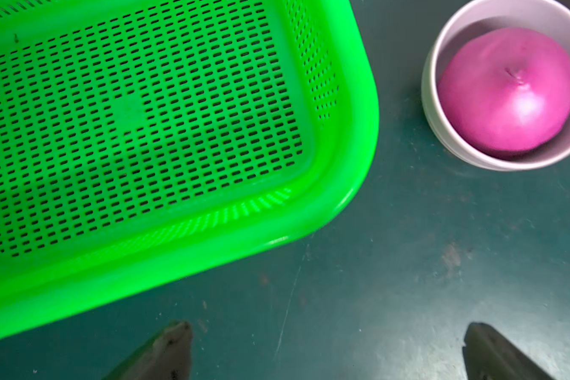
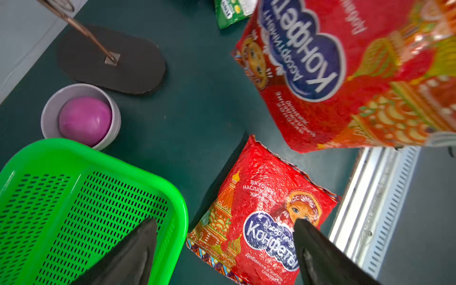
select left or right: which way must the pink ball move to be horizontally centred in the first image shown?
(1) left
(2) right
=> 1
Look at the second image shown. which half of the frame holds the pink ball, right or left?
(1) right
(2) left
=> 2
